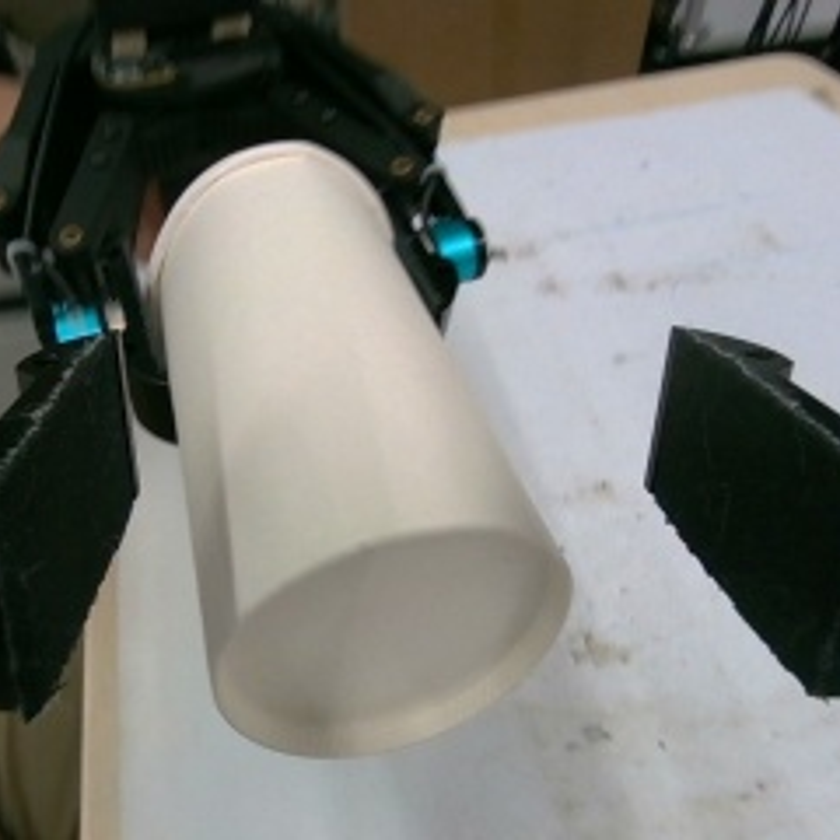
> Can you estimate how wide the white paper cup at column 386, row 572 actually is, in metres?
0.04 metres
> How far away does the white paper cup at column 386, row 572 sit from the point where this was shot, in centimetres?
9 centimetres
